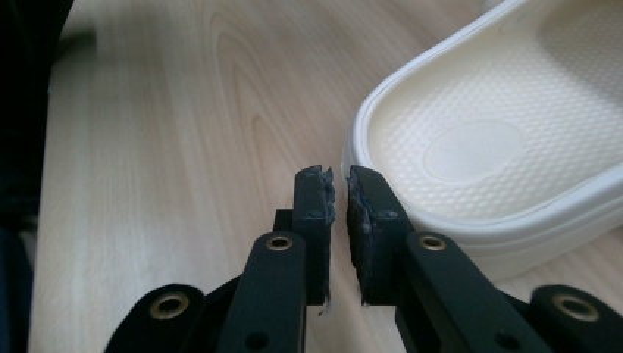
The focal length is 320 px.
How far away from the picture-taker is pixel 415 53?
202 mm

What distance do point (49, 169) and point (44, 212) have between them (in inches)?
1.15

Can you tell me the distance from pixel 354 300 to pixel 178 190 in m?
0.105

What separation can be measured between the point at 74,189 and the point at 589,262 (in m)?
0.243

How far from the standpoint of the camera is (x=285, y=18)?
0.235 m

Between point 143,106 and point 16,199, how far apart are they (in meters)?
0.103

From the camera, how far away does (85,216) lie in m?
0.165

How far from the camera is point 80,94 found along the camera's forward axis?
216mm

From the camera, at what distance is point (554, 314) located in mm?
54

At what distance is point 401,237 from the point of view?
3.00 inches

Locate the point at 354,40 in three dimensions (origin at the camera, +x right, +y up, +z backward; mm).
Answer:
(30, 91, -214)

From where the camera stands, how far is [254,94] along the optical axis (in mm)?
197

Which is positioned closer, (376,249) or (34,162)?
(376,249)

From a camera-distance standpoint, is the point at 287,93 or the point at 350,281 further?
the point at 287,93

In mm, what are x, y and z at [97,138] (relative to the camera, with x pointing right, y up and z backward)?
(-130, 23, -193)

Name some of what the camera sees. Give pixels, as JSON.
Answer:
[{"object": "clog", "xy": [476, 147]}]

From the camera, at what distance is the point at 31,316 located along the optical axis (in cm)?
14.3

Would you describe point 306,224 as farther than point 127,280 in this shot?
No
